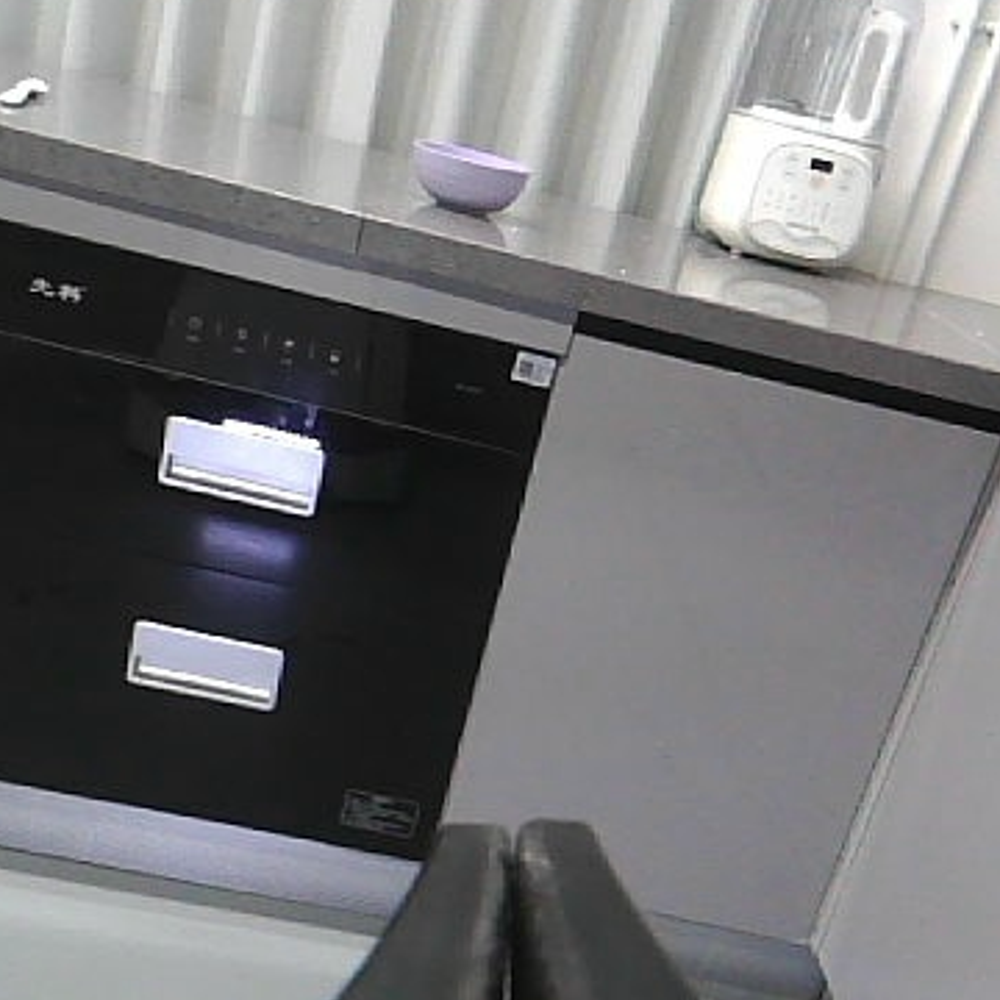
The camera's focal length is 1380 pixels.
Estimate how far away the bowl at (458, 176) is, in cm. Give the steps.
True size ≈ 11.6 cm
Edges: (415, 166), (518, 192)
Apparent size = √((518 − 415)² + (192 − 166)²) = 106 px
Distance from the camera = focal length × true size ÷ apparent size = 1380 × 11.6 ÷ 106 = 151.0 cm
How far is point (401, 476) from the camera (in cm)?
141.3
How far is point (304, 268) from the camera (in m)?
1.380
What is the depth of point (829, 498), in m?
1.436
